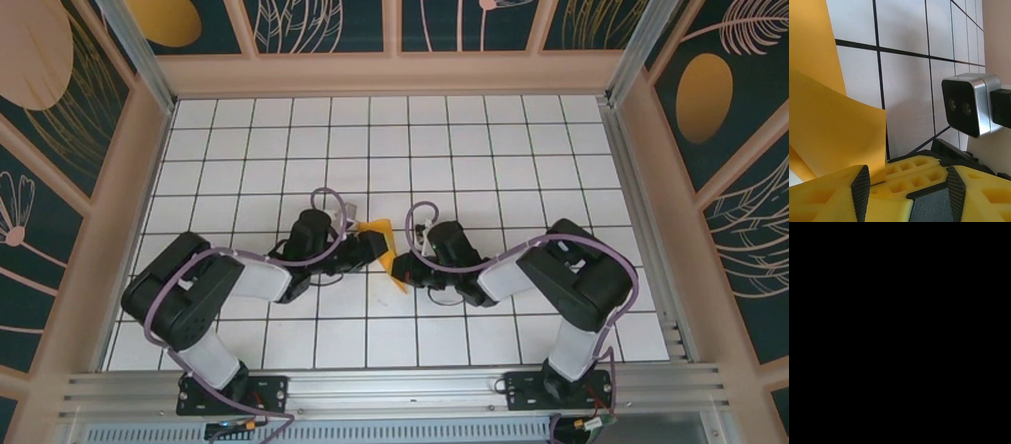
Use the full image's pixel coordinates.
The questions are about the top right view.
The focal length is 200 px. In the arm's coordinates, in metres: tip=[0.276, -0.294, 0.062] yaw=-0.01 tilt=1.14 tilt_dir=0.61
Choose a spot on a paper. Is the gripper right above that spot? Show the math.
Paper: pixel (801, 95)
Where the gripper would land: (849, 165)
Gap right in the image ≈ -0.029 m
Gap up in the image ≈ 0.037 m
Image right, in the arm's axes = (cos(yaw), sin(yaw)) = (cos(-0.01), sin(-0.01)) = (1.000, -0.010)
Image up, in the arm's axes = (-sin(yaw), cos(yaw)) = (0.010, 1.000)
Move = gap right × image right + gap up × image up = -0.029 × (1.000, -0.010) + 0.037 × (0.010, 1.000) = (-0.029, 0.037) m
Goal = tip + move = (0.276, -0.294) + (-0.029, 0.037) = (0.247, -0.257) m
Length of the move = √((-0.029)² + 0.037²) = 0.047 m
Lined up (within 0.02 m)? 0.047 ≥ 0.02, so no
